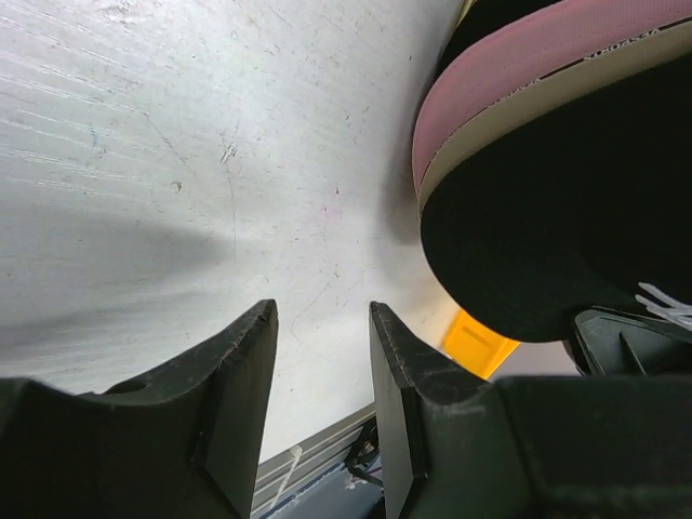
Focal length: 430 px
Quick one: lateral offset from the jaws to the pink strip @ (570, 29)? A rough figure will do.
That's 8 centimetres to the right.
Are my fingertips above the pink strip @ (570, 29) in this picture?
No.
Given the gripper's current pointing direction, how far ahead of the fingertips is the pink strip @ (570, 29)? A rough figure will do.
Something like 6 centimetres.
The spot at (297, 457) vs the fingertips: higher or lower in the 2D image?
In the 2D image, the spot at (297, 457) appears lower than the fingertips.
